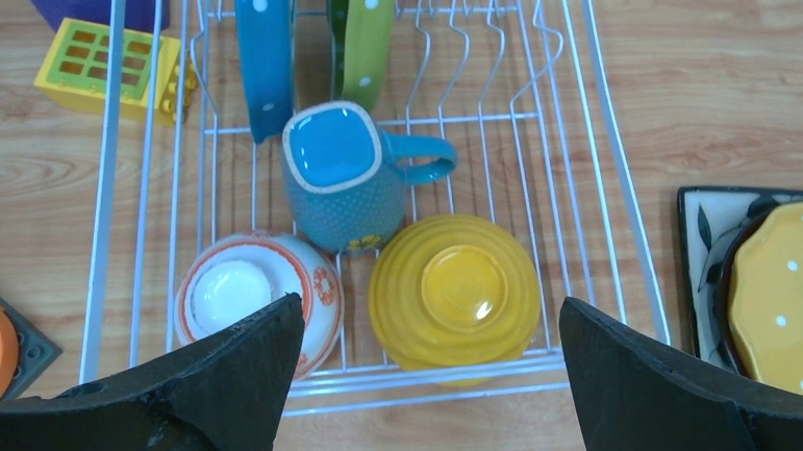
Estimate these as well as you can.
Input: how far forward along the tool axis is the blue-grey mug relative to the finger tips
Answer in centimeters. If it isn't there, say missing.
Output: 9.9 centimeters.
Input: side-to-side offset of the upturned yellow bowl located at (454, 293) from fingertips
Answer in centimeters. If it isn't there, say missing.
Output: 1.3 centimeters to the right.
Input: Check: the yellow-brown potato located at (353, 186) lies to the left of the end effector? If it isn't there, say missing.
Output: missing
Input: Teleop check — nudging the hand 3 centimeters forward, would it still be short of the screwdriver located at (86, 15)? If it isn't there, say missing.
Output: missing
